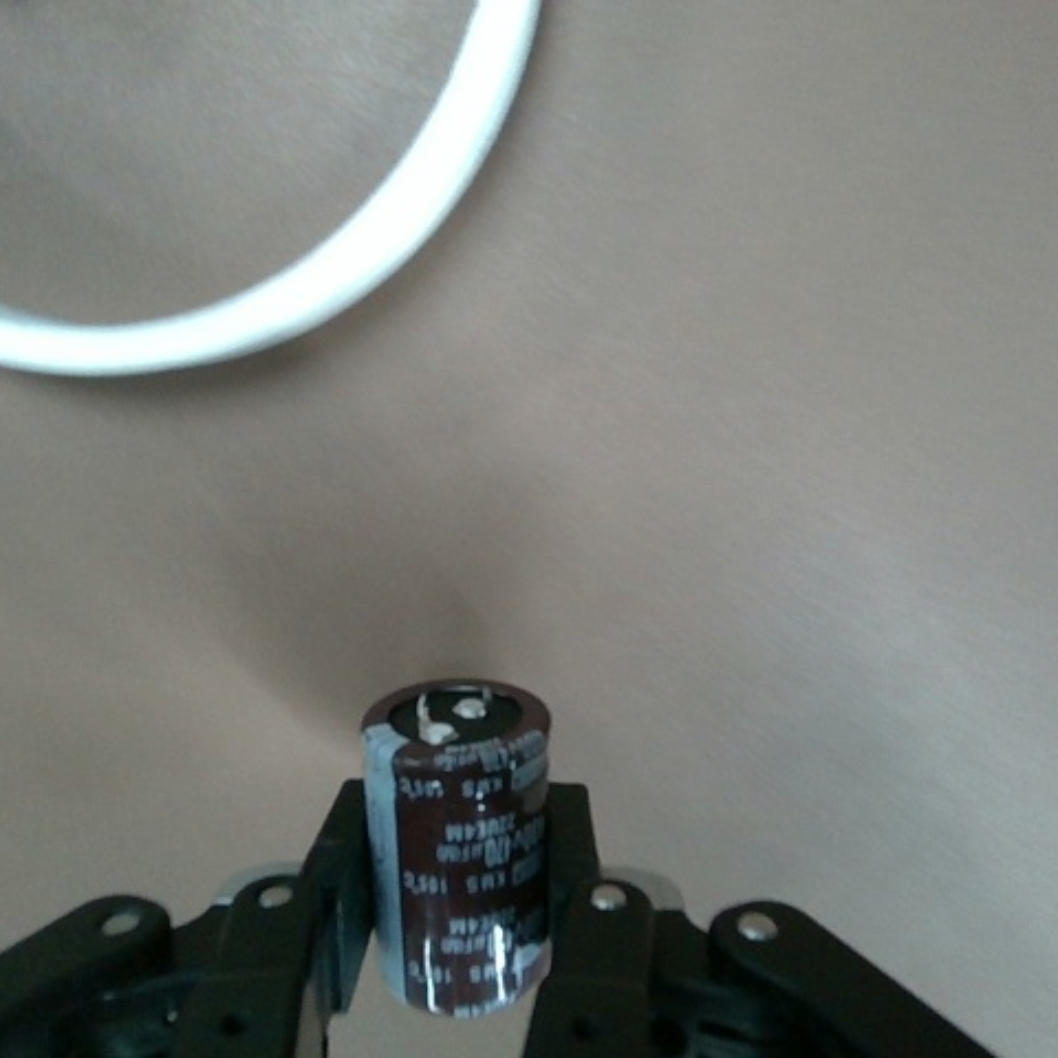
estimated width of the capacitor (cm) = 3
the capacitor size along longest axis (cm) = 5
sensor-to-capacitor distance (cm) = 13
